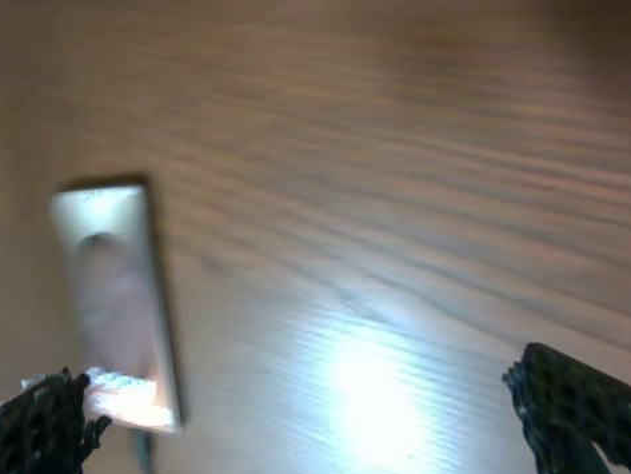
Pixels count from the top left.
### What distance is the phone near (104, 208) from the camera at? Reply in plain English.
Roughly 26.8 centimetres.

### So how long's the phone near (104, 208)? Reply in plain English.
close to 16.7 centimetres

